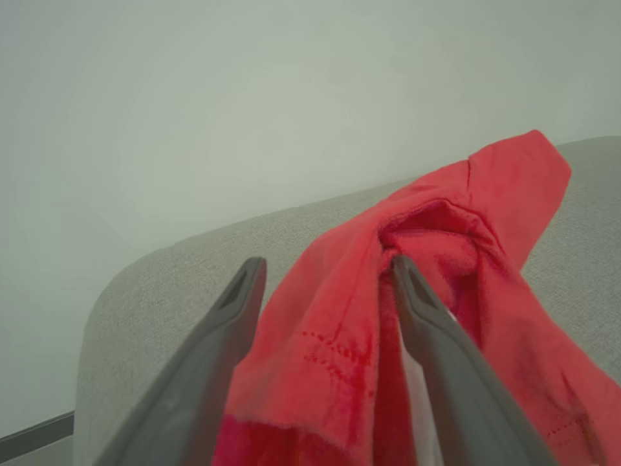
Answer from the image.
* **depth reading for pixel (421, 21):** 37cm
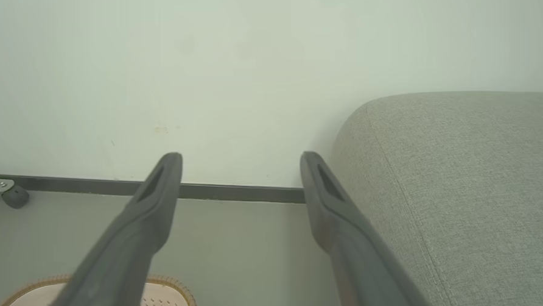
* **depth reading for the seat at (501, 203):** 28cm
